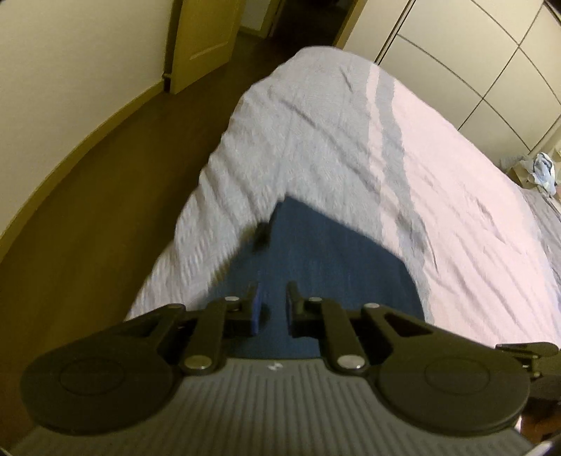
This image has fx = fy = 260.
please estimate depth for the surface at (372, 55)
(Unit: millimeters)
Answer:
1467 mm.
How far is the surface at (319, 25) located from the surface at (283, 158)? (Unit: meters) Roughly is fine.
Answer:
2.86 m.
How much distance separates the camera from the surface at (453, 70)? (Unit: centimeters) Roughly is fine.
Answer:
131 cm.
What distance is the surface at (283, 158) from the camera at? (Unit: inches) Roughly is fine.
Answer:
15 in.
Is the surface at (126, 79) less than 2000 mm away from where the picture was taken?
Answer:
Yes.
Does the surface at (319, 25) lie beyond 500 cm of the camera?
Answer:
No.
